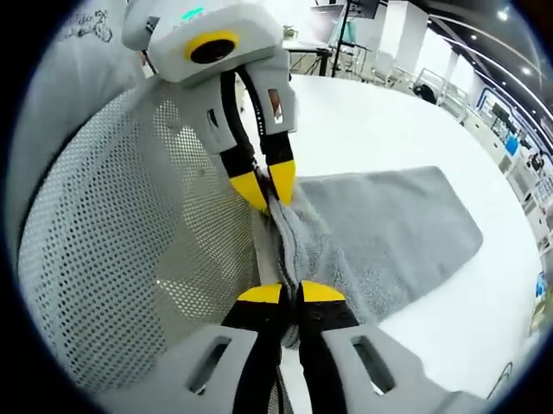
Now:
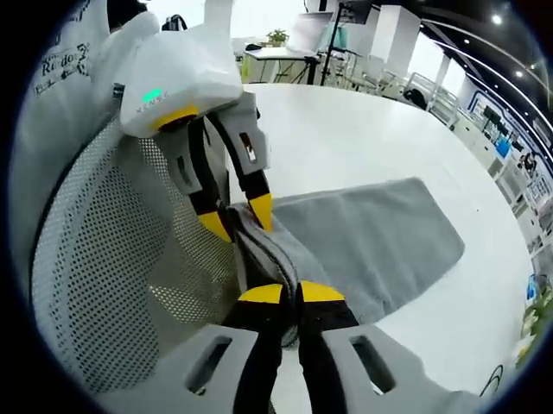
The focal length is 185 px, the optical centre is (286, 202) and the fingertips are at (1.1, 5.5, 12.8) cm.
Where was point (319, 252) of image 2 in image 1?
[343, 233]
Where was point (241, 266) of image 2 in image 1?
[265, 244]
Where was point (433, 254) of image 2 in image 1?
[454, 242]
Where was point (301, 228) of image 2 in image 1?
[326, 207]
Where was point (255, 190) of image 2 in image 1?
[277, 154]
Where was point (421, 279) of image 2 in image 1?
[444, 267]
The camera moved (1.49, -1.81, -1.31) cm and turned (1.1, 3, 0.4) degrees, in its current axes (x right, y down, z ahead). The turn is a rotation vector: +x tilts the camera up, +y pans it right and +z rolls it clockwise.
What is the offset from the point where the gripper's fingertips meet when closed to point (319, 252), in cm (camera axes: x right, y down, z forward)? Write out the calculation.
Same point in image 1: (343, 233)
Lens distortion: too large to triangulate
Depth ≈ 20.8 cm
Right of the camera ≈ 3.9 cm
Down from the camera ≈ 5.9 cm
Offset = (right, down, depth) − fingertips = (3.9, 5.9, 20.8) − (1.1, 5.5, 12.8) = (2.8, 0.4, 8.0) cm
Would closing now pinch that exact spot? no
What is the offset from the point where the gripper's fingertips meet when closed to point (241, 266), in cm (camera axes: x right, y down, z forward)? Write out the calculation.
Same point in image 1: (265, 244)
Lens distortion: too large to triangulate
Depth ≈ 17.3 cm
Right of the camera ≈ -4.5 cm
Down from the camera ≈ 6.4 cm
Offset = (right, down, depth) − fingertips = (-4.5, 6.4, 17.3) − (1.1, 5.5, 12.8) = (-5.6, 0.9, 4.5) cm
Would closing now pinch that exact spot? no
